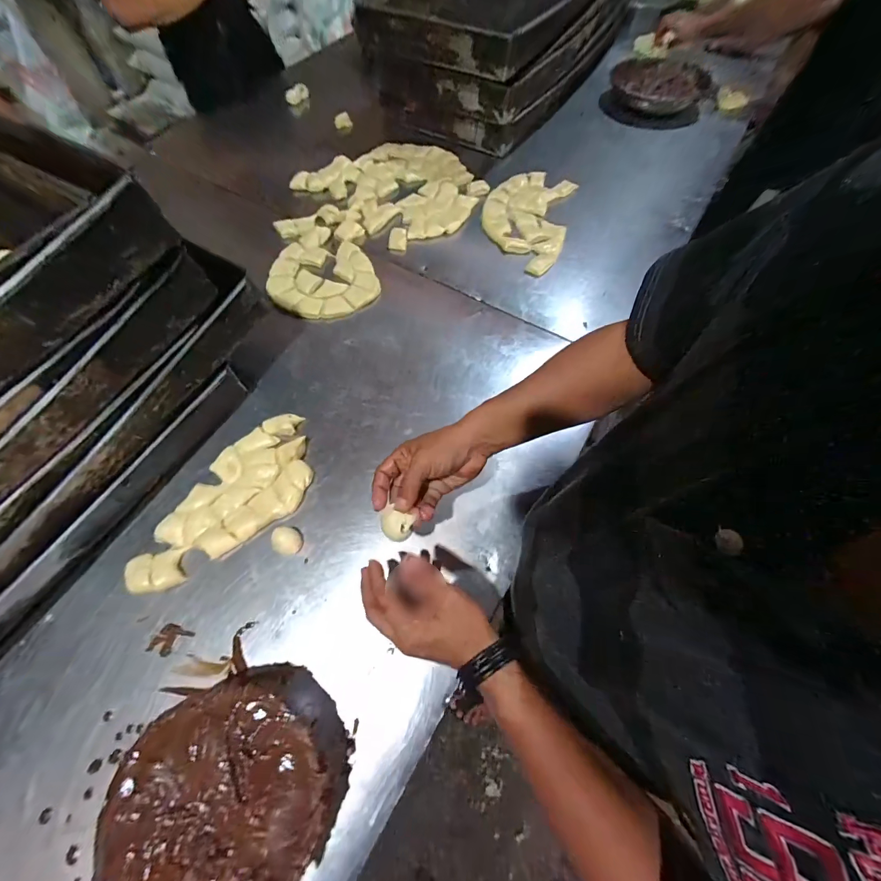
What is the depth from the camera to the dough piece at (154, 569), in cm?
46.0
